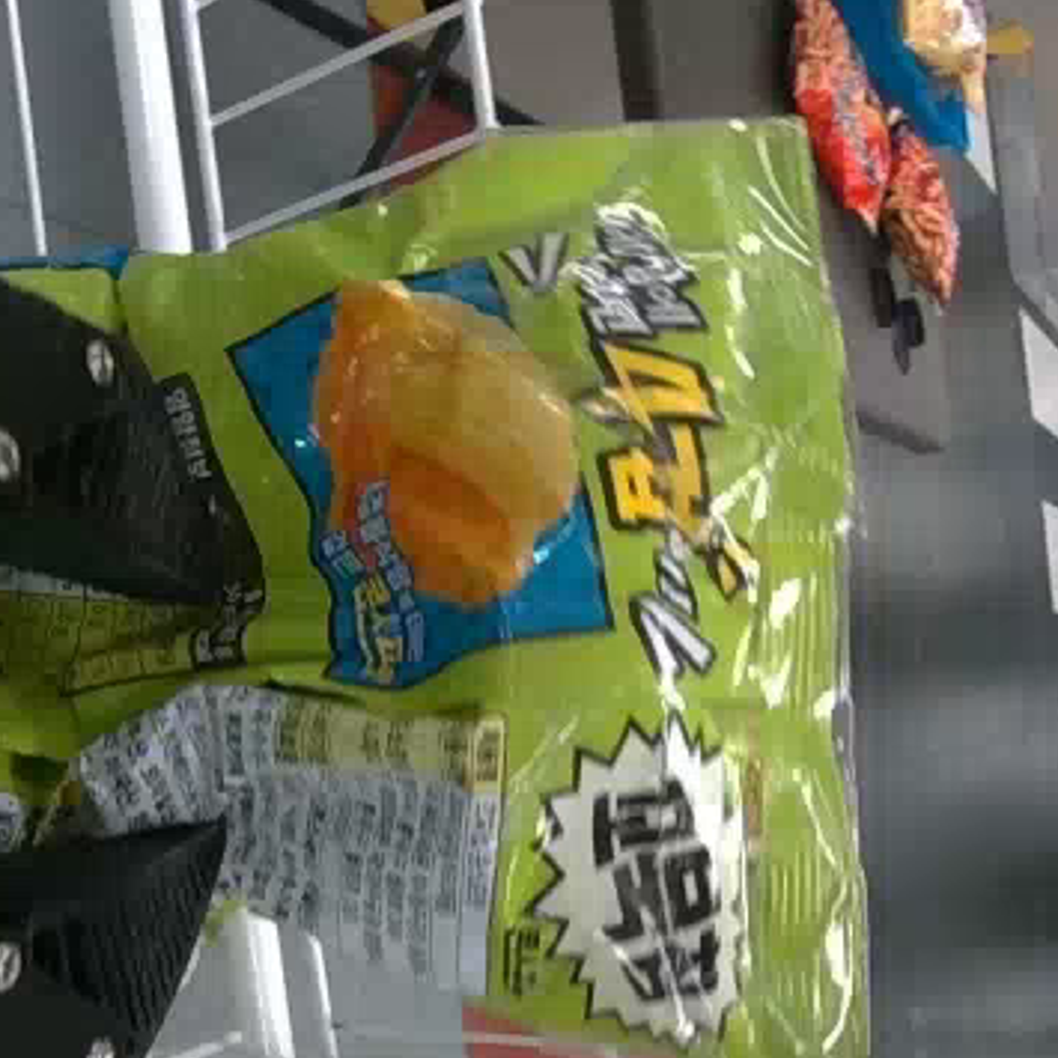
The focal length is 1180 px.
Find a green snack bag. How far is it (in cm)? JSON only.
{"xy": [517, 409], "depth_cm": 15.9}
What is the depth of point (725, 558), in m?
0.178
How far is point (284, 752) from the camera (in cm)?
17.7
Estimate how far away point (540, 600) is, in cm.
16.0
